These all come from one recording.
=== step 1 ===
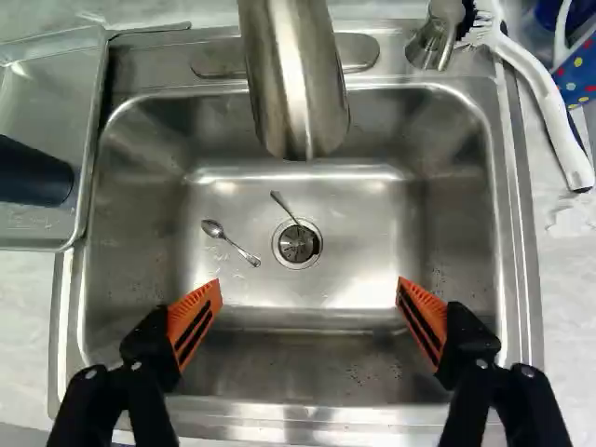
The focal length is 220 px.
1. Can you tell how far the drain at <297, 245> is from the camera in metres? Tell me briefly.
0.51 metres or so.
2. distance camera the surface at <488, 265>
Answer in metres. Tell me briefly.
0.28 metres, roughly.
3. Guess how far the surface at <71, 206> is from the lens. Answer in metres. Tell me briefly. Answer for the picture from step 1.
Somewhere near 0.30 metres.
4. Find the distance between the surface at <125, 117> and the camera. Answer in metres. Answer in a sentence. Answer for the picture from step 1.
Its depth is about 0.33 metres.
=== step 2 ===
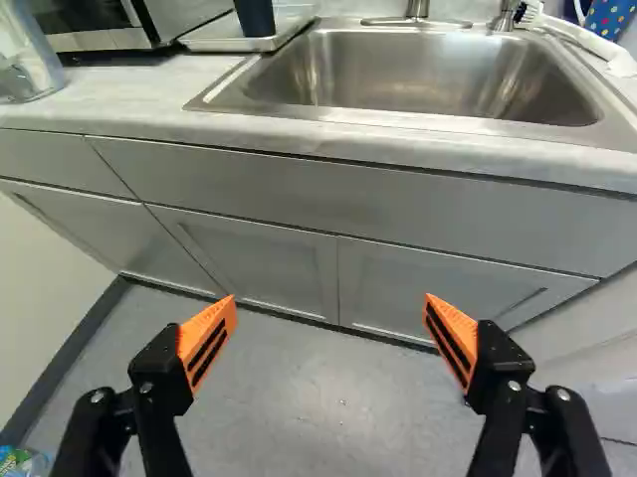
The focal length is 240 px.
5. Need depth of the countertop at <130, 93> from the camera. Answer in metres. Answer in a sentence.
I'd estimate 0.41 metres.
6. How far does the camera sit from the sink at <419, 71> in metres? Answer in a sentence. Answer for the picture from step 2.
It's 0.60 metres away.
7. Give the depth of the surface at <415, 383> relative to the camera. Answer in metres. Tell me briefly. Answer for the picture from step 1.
Roughly 0.30 metres.
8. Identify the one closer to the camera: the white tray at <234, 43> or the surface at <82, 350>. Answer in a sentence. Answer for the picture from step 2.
The closer one is the white tray at <234, 43>.
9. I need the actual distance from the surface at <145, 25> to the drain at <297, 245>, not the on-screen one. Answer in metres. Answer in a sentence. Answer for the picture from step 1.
My estimate is 0.45 metres.
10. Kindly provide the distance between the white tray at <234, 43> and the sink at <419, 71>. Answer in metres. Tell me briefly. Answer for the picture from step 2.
About 0.45 metres apart.
